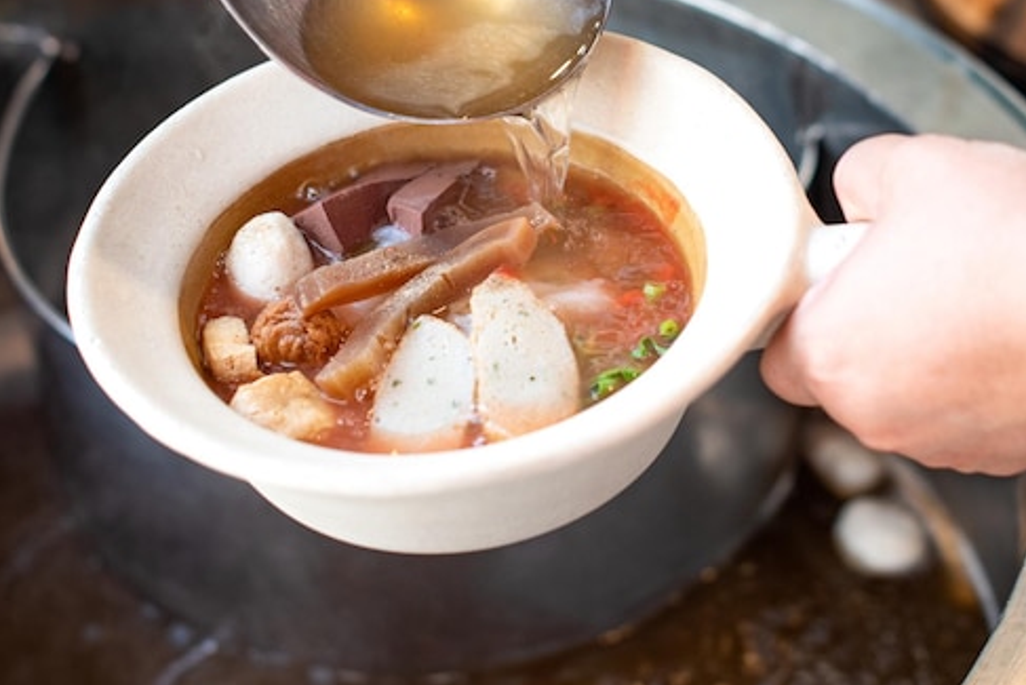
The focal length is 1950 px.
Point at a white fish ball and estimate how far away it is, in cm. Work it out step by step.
Location: (268, 256)
Edge pixels: (239, 289), (296, 224)
Span in pixels = sqrt((296 - 239)^2 + (289 - 224)^2) = 86 px
Real span ≈ 2.4 cm
Depth = focal length * real span / span in pixels = 1950 * 2.4 / 86 = 54.4 cm
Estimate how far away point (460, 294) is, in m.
0.544
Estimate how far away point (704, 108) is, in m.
0.549
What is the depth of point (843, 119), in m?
0.712
